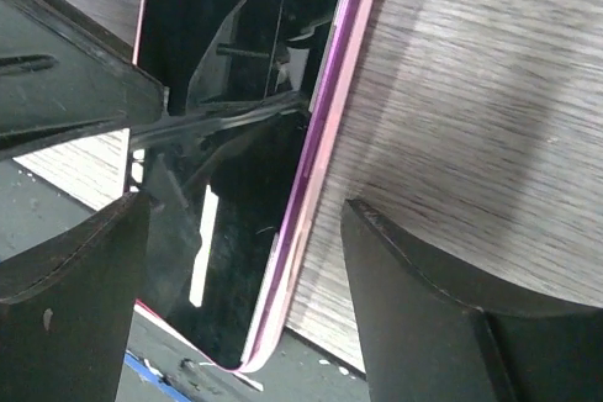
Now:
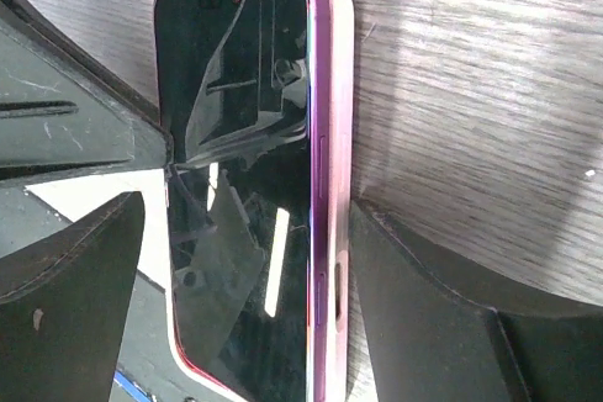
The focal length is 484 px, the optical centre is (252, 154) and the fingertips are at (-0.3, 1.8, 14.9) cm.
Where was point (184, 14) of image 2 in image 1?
out of view
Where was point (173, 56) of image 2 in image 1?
out of view
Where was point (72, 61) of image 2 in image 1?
[47, 6]
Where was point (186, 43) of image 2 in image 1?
out of view
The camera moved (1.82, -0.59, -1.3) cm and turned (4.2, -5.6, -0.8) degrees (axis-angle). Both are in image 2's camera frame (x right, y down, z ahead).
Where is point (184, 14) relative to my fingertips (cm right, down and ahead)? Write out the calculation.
Match in image 1: out of view, so can't triangulate
Depth by eye ≈ 15.2 cm
Right of the camera = (x − centre x) × depth / focal length = (184 − 252) × 15.2 / 484 = -2.1 cm
Down from the camera = (y − centre y) × depth / focal length = (14 − 154) × 15.2 / 484 = -4.4 cm
From the fingertips = (right, down, depth) − fingertips = (-2.1, -4.4, 15.2) − (-0.3, 1.8, 14.9) = (-1.8, -6.2, 0.3) cm
Between the fingers? no
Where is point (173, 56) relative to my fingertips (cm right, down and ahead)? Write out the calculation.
Match in image 1: out of view, so can't triangulate
Depth by eye ≈ 15.9 cm
Right of the camera = (x − centre x) × depth / focal length = (173 − 252) × 15.9 / 484 = -2.6 cm
Down from the camera = (y − centre y) × depth / focal length = (56 − 154) × 15.9 / 484 = -3.2 cm
From the fingertips = (right, down, depth) − fingertips = (-2.6, -3.2, 15.9) − (-0.3, 1.8, 14.9) = (-2.3, -5.0, 1.0) cm
Between the fingers? no
